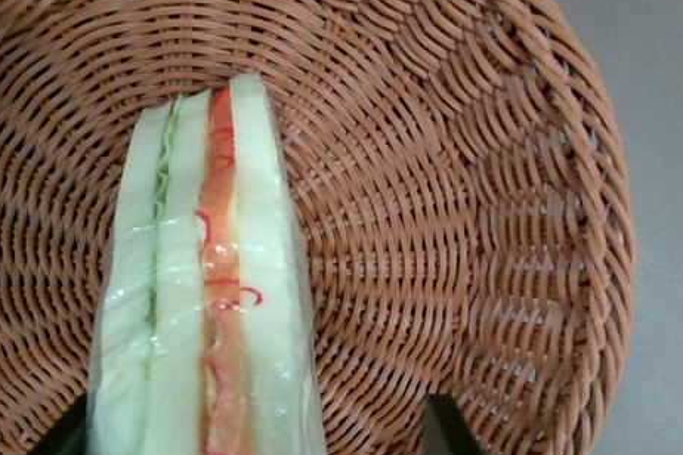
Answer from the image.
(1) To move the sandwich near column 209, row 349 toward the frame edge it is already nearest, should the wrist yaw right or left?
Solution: Right
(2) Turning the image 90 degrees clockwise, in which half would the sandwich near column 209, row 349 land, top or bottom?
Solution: Top
